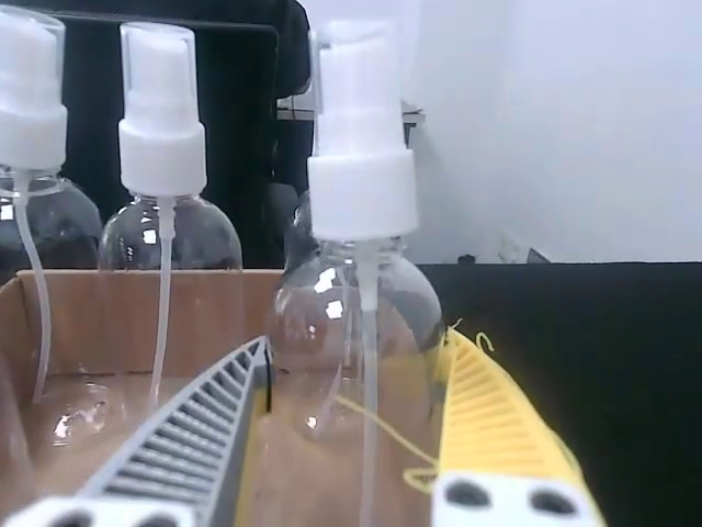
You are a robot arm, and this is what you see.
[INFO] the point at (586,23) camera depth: 1.024 metres
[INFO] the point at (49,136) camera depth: 0.157 metres
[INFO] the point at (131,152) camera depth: 0.138 metres
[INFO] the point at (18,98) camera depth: 0.149 metres
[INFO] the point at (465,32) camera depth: 1.517 metres
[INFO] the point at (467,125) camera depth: 1.586 metres
